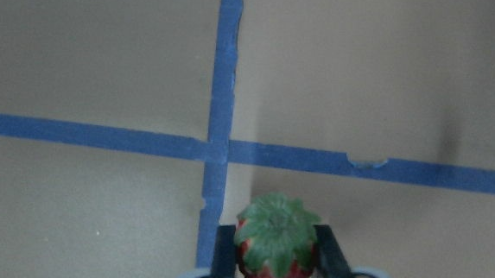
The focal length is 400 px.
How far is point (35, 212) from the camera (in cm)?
18.1
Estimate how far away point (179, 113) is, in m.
0.170
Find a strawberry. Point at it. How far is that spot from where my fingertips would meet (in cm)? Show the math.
Where the fingertips would meet: pixel (273, 251), depth ~ 16.0 cm
Strawberry: pixel (275, 236), depth ~ 13.9 cm
Ahead = object depth - fingertip depth = 13.9 - 16.0 = -2.1 cm
Right of the fingertips ~ -0.1 cm
Down from the fingertips ~ -1.3 cm
Straight-line distance = sqrt(ahead**2 + right**2 + down**2) = sqrt((-2.1)**2 + (-0.1)**2 + (-1.3)**2) = 2.5 cm
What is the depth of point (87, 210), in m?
0.178
